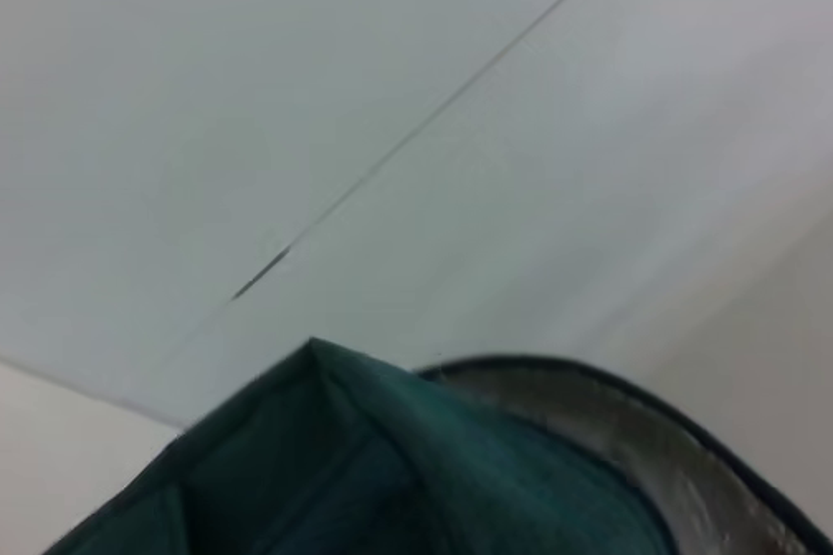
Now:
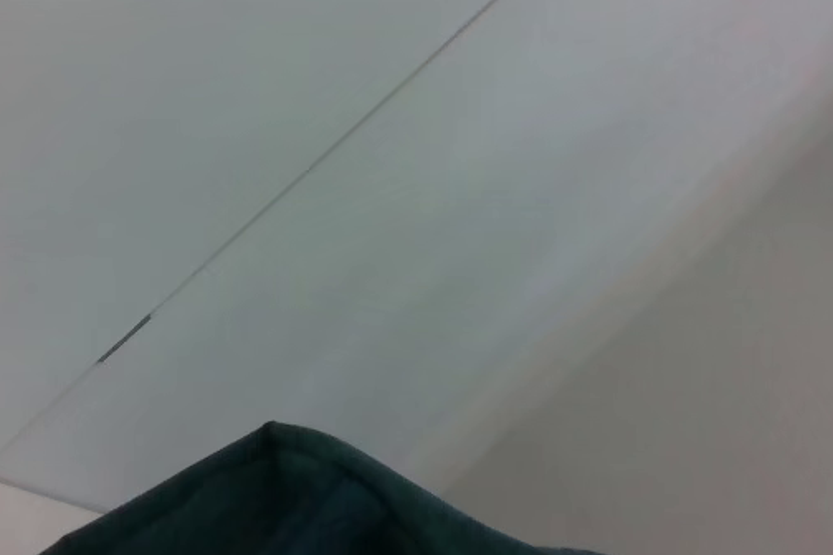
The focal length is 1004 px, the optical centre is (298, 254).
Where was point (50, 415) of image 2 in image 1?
[187, 349]
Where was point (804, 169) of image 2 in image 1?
out of view
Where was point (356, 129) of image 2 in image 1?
[493, 63]
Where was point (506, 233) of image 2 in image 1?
[642, 175]
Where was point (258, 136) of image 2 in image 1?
[395, 70]
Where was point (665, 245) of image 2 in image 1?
[809, 190]
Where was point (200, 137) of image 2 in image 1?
[338, 72]
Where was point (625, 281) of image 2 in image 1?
[764, 228]
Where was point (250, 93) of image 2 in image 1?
[389, 25]
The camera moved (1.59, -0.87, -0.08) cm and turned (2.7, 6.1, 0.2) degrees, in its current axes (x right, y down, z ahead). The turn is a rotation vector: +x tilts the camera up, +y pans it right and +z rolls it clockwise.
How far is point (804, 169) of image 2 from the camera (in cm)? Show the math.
Match in image 1: out of view, so can't triangulate
Depth by eye: about 169.7 cm
